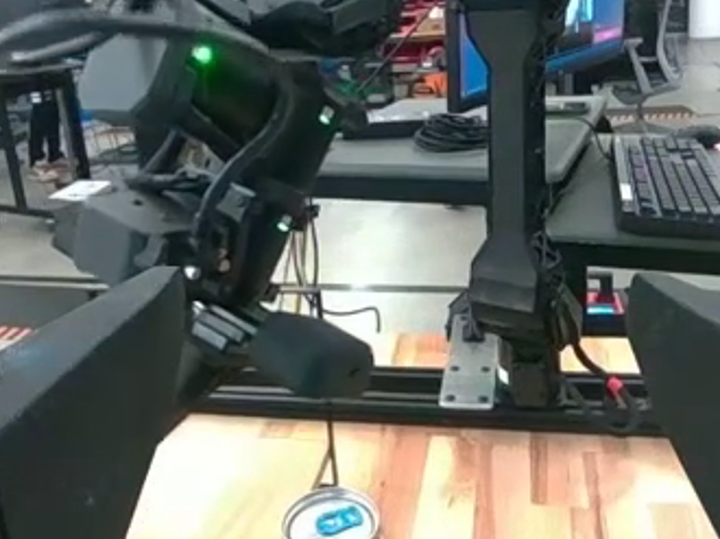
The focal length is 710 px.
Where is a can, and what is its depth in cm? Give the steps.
Position in the image: (330, 526)
Endpoints: (282, 524), (378, 524)
Apparent span = 378 - 282 = 96 px
True span ~ 5.0 cm
Distance from the camera = focal length * true span / apparent span = 710 * 5.0 / 96 = 37.0 cm
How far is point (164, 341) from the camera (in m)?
0.10
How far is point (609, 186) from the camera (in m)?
1.10
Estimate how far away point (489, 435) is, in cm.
63.9
